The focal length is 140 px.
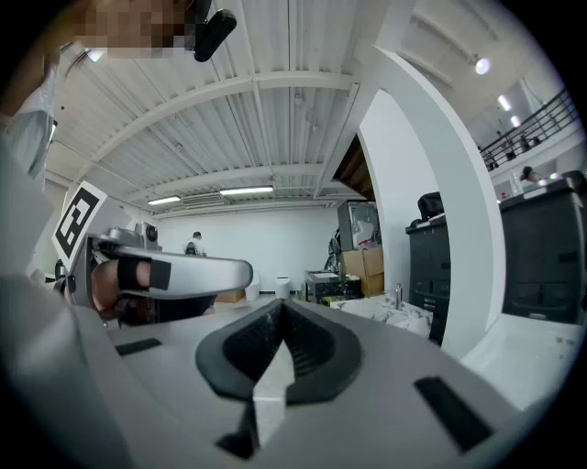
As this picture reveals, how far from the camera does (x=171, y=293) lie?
0.07m

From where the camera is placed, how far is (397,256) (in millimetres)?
1134

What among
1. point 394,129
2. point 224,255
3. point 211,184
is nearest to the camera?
point 394,129

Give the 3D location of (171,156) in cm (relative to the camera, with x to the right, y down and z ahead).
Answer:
(-205.4, -138.2, 184.1)

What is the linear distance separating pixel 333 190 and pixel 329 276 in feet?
8.21

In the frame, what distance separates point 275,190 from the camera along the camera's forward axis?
361.6cm

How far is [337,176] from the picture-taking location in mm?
2796

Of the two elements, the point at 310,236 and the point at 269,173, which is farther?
the point at 310,236

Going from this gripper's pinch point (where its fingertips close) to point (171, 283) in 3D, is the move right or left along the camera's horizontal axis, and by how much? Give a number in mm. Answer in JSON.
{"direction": "left", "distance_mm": 68}

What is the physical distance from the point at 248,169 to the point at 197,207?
2.09m

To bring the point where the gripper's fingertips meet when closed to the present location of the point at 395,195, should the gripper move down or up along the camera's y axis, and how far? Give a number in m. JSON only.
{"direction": "up", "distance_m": 0.458}

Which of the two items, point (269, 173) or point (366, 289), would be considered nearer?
point (366, 289)

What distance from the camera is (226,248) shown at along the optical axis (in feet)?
12.76

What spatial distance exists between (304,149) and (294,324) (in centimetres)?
260.6

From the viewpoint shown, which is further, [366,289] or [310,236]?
[310,236]

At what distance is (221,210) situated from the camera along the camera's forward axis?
3666 millimetres

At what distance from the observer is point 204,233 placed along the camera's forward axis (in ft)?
12.93

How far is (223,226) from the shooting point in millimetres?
3974

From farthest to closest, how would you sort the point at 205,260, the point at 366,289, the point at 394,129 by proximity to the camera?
1. the point at 394,129
2. the point at 366,289
3. the point at 205,260

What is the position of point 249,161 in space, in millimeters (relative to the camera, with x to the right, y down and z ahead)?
(-729, -1378, 2423)

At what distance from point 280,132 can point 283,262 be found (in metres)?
3.13

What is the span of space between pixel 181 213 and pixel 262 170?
2.99m

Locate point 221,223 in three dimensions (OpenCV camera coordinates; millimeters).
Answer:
(-2005, -286, 3985)

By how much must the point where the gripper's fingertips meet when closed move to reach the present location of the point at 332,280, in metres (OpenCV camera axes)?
(0.487, 0.450, 1.269)

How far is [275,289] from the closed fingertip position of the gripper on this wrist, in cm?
364.8

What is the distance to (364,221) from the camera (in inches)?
82.51

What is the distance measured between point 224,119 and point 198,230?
3.50 metres
